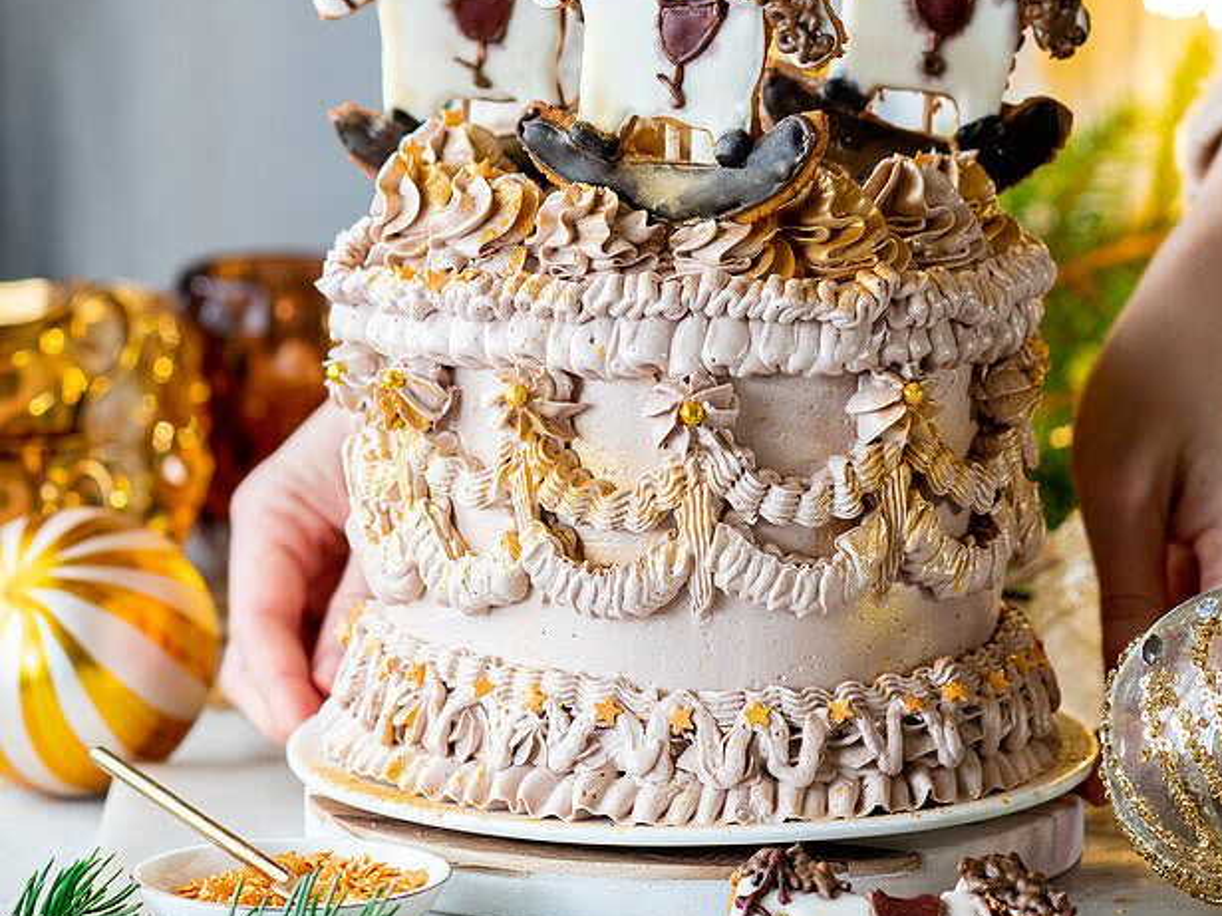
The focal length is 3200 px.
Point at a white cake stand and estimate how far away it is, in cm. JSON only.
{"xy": [682, 857], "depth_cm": 75.9}
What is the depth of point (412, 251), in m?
0.787
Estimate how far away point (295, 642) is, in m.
0.899
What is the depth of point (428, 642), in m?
0.793
